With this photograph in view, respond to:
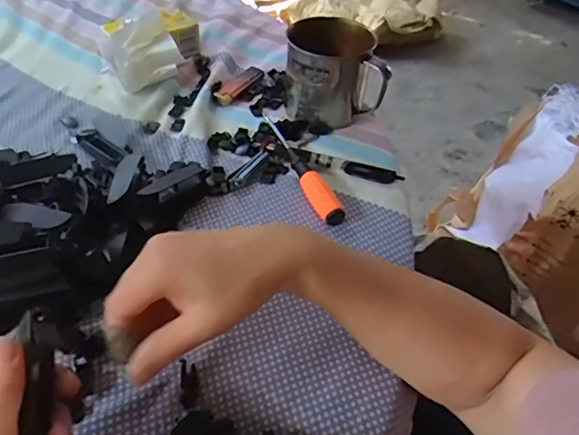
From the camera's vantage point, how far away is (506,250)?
1.031 meters

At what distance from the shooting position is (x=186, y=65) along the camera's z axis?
0.633 m

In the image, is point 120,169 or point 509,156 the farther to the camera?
point 509,156

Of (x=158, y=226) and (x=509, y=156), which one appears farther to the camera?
(x=509, y=156)

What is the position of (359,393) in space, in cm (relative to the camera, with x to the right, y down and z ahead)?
(4.7, 12.0, 36.3)

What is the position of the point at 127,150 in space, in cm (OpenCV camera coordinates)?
(-16.1, -6.6, 50.6)

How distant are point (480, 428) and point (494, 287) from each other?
0.470m

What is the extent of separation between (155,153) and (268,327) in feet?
0.761

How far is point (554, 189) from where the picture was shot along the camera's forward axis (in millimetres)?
892

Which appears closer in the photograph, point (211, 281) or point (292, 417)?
point (211, 281)

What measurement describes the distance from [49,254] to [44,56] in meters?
0.415

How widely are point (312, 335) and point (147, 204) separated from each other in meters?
0.178

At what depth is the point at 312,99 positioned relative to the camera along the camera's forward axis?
1.825ft

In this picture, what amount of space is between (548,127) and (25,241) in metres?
1.102

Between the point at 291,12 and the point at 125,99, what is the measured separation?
2155 millimetres

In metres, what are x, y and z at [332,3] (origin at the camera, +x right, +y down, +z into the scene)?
(0.207, -1.040, 2.528)

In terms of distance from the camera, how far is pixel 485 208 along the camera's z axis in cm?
123.4

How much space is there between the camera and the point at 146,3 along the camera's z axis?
0.785 meters

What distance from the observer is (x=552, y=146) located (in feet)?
3.422

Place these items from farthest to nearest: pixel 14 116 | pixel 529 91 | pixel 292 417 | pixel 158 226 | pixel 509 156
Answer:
pixel 529 91 → pixel 509 156 → pixel 14 116 → pixel 158 226 → pixel 292 417

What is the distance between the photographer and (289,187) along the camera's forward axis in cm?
50.2

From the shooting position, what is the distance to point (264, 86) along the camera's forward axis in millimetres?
627

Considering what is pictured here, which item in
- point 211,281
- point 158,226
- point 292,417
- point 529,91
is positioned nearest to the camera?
point 211,281
